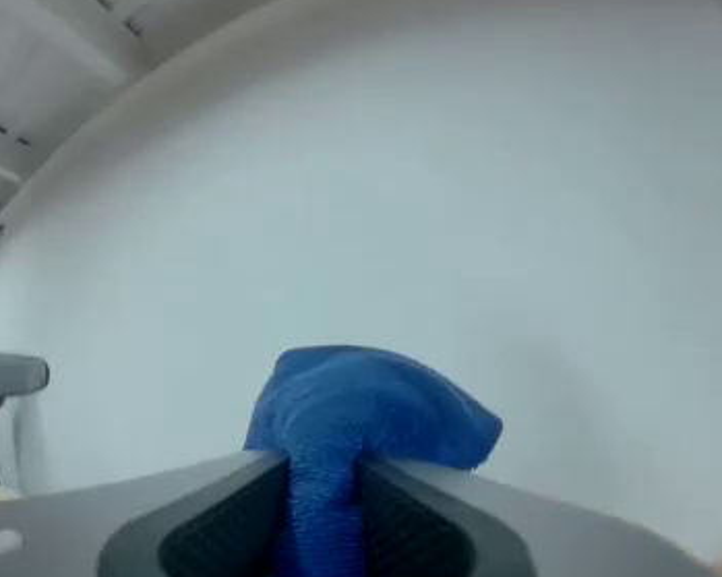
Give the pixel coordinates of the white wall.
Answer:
(538,189)

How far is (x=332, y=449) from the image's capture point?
0.100m

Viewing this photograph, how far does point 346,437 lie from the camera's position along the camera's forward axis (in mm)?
102

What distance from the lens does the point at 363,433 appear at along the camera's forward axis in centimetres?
10.3

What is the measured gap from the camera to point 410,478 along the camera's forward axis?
3.12 inches

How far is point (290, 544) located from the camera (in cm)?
9.1

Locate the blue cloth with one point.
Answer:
(363, 414)
